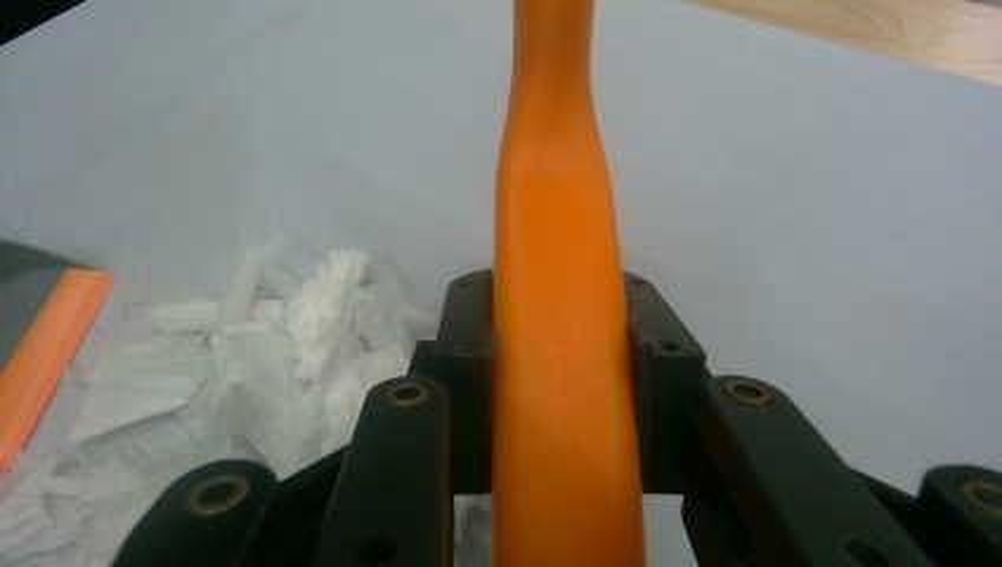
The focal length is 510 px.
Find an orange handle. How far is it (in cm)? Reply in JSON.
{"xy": [568, 518], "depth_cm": 7.2}
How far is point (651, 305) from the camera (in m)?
0.092
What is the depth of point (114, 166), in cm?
24.5
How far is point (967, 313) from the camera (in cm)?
16.0
